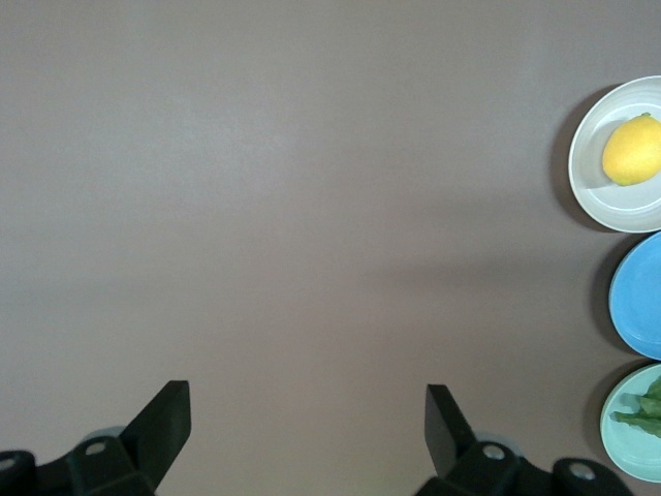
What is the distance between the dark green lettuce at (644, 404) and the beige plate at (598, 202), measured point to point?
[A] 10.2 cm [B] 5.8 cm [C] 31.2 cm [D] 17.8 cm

C

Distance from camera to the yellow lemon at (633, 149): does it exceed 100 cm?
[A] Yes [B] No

B

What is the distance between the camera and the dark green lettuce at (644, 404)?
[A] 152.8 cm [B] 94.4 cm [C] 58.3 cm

C

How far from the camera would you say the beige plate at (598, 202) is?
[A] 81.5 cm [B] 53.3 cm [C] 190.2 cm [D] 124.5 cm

B

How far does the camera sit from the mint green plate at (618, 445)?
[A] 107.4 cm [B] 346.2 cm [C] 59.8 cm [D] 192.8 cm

C

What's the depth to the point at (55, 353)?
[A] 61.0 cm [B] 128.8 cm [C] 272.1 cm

A

